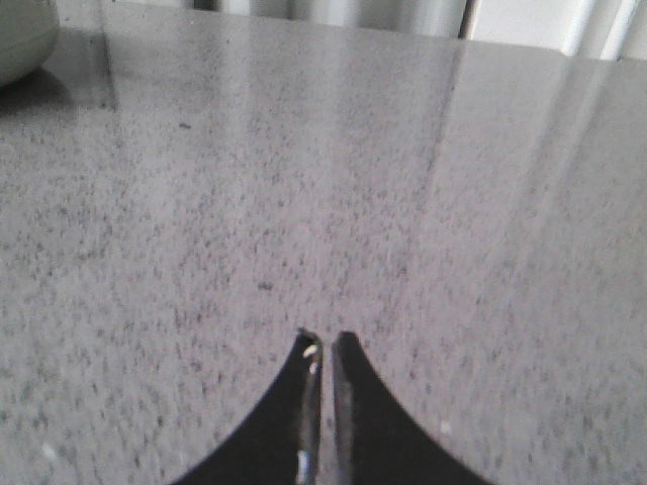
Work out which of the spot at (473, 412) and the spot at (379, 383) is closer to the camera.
The spot at (379, 383).
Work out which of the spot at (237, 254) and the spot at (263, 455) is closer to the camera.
The spot at (263, 455).
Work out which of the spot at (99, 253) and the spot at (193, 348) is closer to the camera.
The spot at (193, 348).
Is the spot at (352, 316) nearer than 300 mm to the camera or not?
Yes.
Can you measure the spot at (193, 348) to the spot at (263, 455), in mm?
About 114 mm.
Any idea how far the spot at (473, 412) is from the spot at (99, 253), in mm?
About 161 mm.
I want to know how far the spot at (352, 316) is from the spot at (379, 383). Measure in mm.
About 107 mm.
